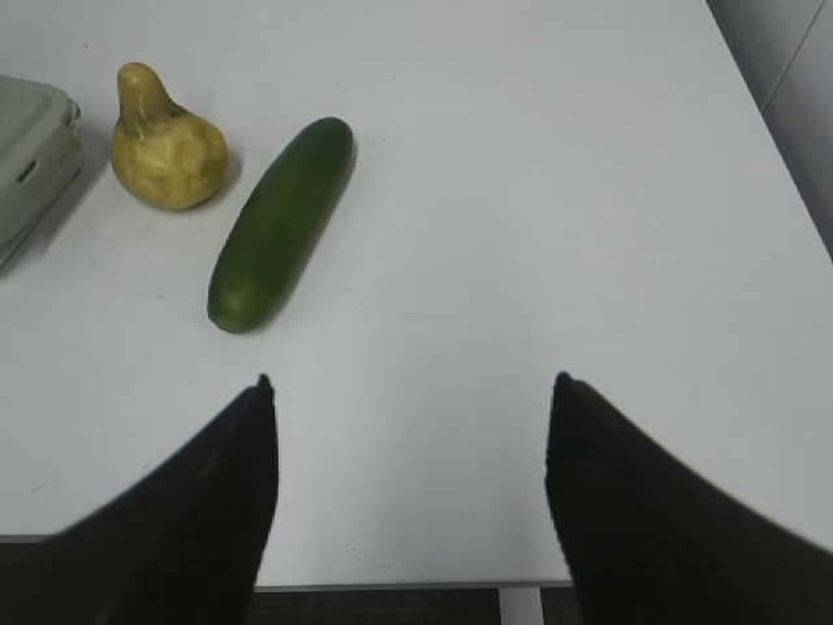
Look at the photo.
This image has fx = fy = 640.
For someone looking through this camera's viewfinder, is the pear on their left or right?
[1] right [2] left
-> [2] left
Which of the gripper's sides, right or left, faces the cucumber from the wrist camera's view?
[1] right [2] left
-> [2] left
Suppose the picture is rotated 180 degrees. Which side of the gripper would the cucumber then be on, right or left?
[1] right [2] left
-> [1] right
